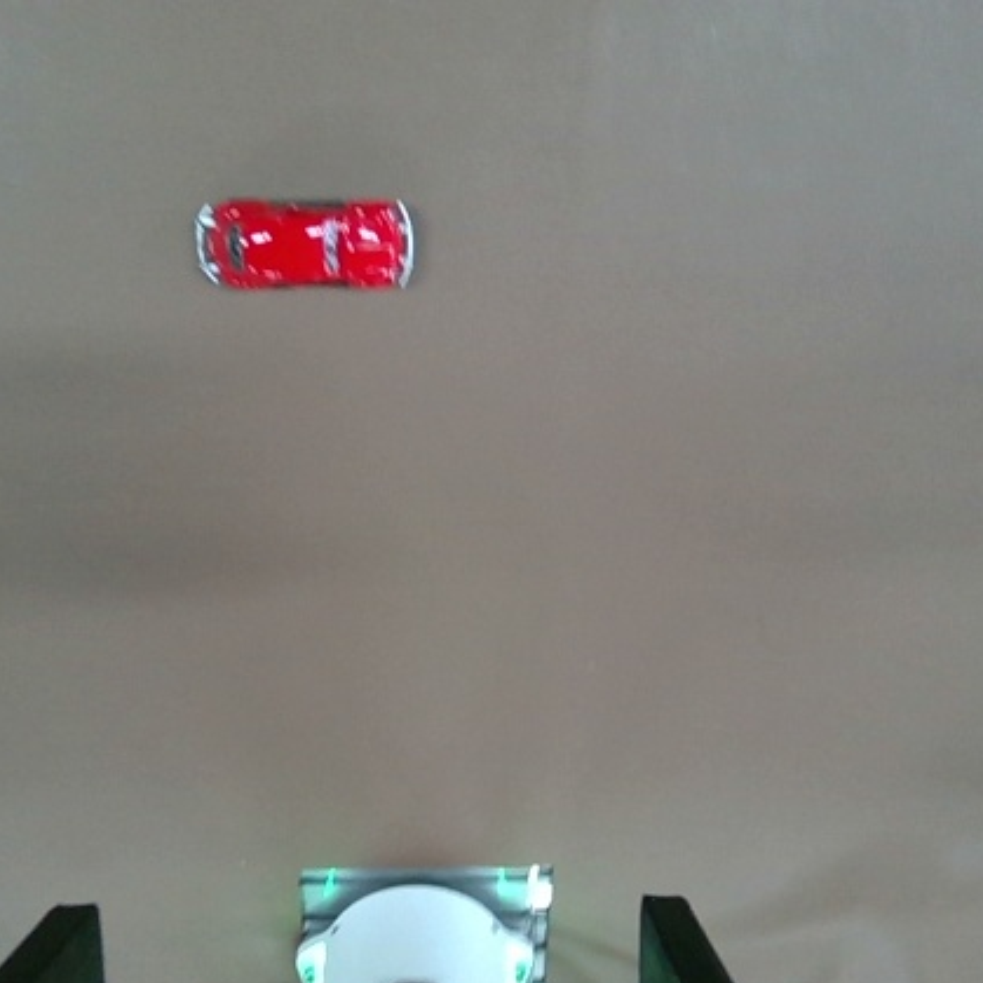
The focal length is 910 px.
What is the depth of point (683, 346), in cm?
53.6
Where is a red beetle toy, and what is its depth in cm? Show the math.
Location: (306, 247)
Edge pixels: (198, 245), (414, 245)
Size in pixels = 414 - 198 = 216 px
Physical size ≈ 11.9 cm
Distance = focal length * physical size / size in pixels = 910 * 11.9 / 216 = 50.1 cm
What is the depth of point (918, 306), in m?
0.53
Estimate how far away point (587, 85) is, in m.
0.48
